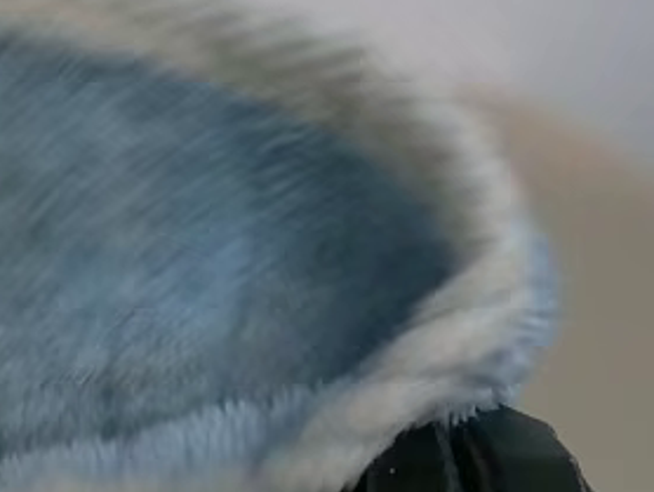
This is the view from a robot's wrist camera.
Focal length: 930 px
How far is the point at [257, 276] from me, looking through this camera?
11.2 centimetres.

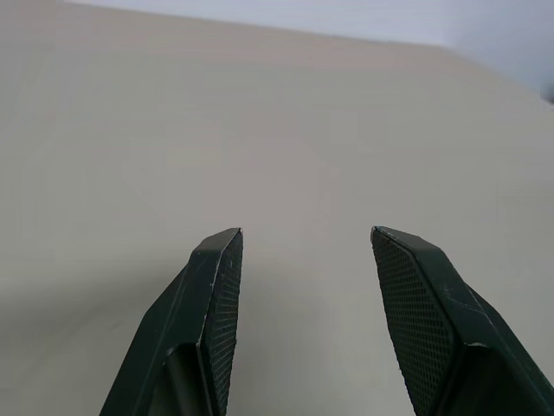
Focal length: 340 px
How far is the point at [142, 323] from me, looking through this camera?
6.5 centimetres.

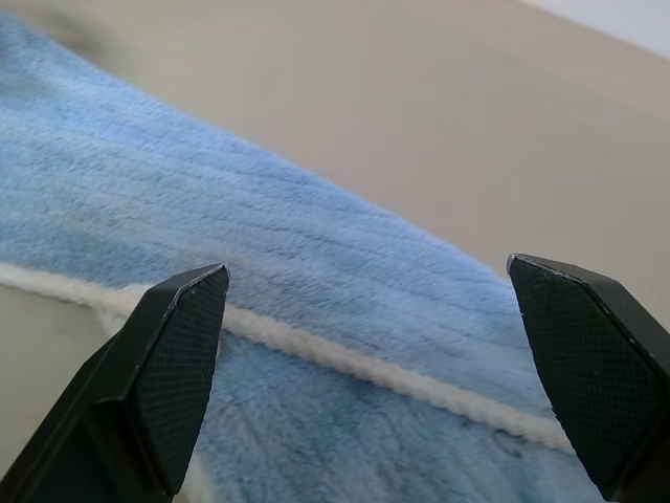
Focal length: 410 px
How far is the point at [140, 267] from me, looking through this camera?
14.8 centimetres.

